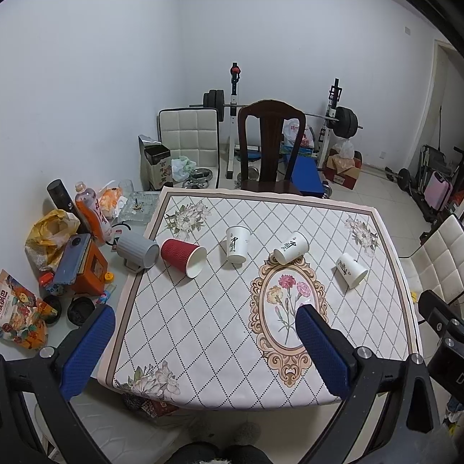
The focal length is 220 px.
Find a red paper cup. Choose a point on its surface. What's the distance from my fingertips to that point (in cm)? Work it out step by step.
Where the fingertips would meet: at (203, 298), depth ≈ 13.1 cm
Red paper cup: at (183, 256), depth ≈ 53.5 cm
Forward = object depth − fingertip depth = 53.5 − 13.1 = 40.4 cm
Right of the fingertips ≈ -4.9 cm
Down from the fingertips ≈ 0.4 cm
Total distance = √(forward² + right² + down²) = √(40.4² + (-4.9)² + 0.4²) = 40.7 cm
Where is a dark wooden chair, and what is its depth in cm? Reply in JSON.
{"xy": [269, 149], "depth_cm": 121.6}
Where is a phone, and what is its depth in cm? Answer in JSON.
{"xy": [72, 259], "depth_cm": 48.2}
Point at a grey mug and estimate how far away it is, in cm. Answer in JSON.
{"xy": [135, 250], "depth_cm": 56.1}
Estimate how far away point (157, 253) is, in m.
0.609
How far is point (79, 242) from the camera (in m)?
0.519
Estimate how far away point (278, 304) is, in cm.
51.7
